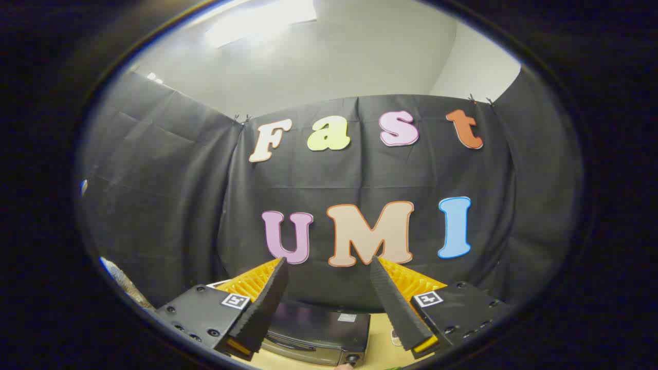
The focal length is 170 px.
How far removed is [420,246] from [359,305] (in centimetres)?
40.8

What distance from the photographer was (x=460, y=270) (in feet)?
1.65

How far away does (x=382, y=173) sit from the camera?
0.71 metres

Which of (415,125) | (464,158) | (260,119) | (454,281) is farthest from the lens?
(260,119)

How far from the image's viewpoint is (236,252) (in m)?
0.78

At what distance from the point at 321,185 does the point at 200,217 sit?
70.9 cm

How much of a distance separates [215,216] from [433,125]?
4.412 ft

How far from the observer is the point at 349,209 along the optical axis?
69.0cm

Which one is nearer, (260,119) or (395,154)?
(395,154)

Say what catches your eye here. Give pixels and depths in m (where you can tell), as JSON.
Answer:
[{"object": "toaster oven", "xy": [316, 331]}, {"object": "black cloth wall", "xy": [360, 174], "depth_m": 0.733}, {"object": "pale ceiling", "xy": [334, 56]}]

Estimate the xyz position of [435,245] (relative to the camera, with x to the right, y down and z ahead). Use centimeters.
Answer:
(42.5, 25.4, 57.2)

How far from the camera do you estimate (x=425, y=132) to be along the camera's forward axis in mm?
707

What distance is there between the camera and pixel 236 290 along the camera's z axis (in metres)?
0.07

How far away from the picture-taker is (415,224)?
2.023 feet

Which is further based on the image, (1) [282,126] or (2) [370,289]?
(1) [282,126]

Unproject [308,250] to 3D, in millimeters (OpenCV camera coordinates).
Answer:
(-110, 299, 704)

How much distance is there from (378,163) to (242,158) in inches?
32.21

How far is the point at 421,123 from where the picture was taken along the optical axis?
0.73 metres
